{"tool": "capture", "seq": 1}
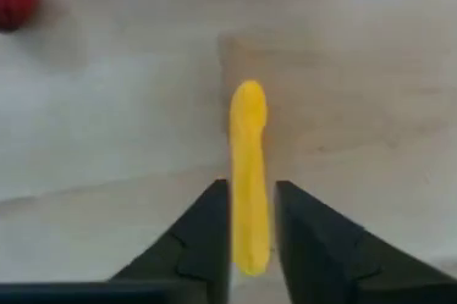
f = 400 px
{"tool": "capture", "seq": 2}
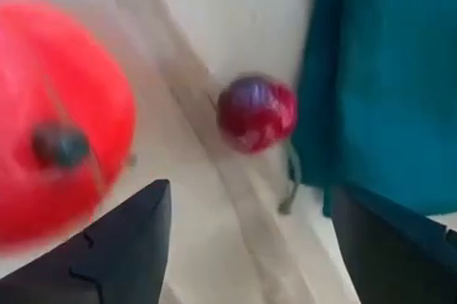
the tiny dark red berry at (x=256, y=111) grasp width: 2.2 cm
